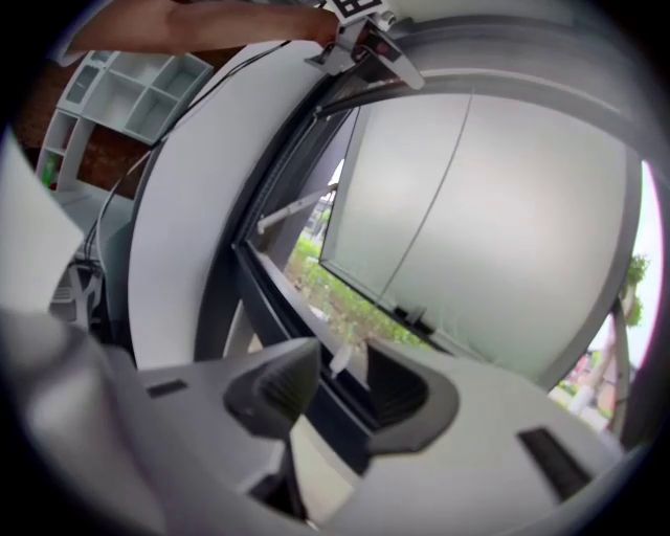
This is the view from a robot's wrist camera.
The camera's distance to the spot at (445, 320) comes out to 34.1 centimeters.
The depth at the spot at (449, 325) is 33.4 centimeters.
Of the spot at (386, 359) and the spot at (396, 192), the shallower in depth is the spot at (386, 359).
